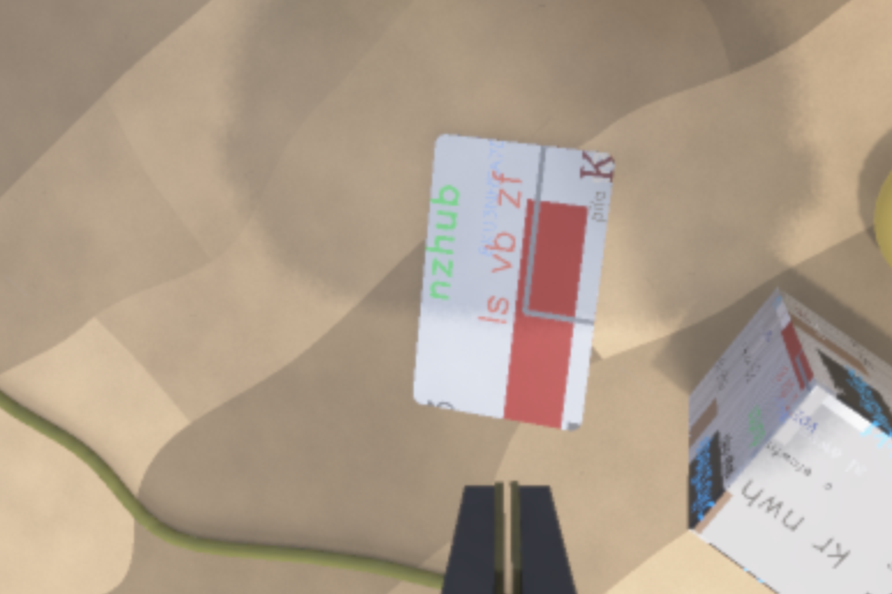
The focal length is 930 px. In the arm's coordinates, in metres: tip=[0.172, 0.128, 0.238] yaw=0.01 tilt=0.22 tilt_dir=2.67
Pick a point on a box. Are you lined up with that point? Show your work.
Box: at (865, 502)
Where the gripper would land: (602, 294)
Offset right in the image ~ 0.060 m
Offset up in the image ~ -0.022 m
Image right, in the arm's axes = (cos(yaw), sin(yaw)) = (cos(0.01), sin(0.01)) = (1.000, 0.010)
Image up, in the arm's axes = (-sin(yaw), cos(yaw)) = (-0.010, 1.000)
Move = offset right * image right + offset up * image up = 0.060 * (1.000, 0.010) + (-0.022) * (-0.010, 1.000) = (0.060, -0.021) m
Goal = tip + move = (0.172, 0.128) + (0.060, -0.021) = (0.232, 0.107) m
Distance to move = sqrt(0.060**2 + (-0.021)**2) = 0.064 m
Lined up (within 0.02 m)? 0.064 >= 0.02, so no
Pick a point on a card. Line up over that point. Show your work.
Card: at (511, 278)
Where the gripper would land: (602, 294)
Offset right in the image ~ -0.027 m
Offset up in the image ~ 0.004 m
Image right, in the arm's axes = (cos(yaw), sin(yaw)) = (cos(0.01), sin(0.01)) = (1.000, 0.010)
Image up, in the arm's axes = (-sin(yaw), cos(yaw)) = (-0.010, 1.000)
Move = offset right * image right + offset up * image up = -0.027 * (1.000, 0.010) + 0.004 * (-0.010, 1.000) = (-0.027, 0.004) m
Goal = tip + move = (0.172, 0.128) + (-0.027, 0.004) = (0.145, 0.132) m
Distance to move = sqrt((-0.027)**2 + 0.004**2) = 0.027 m
Lined up already (within 0.02 m)? 0.027 >= 0.02, so no
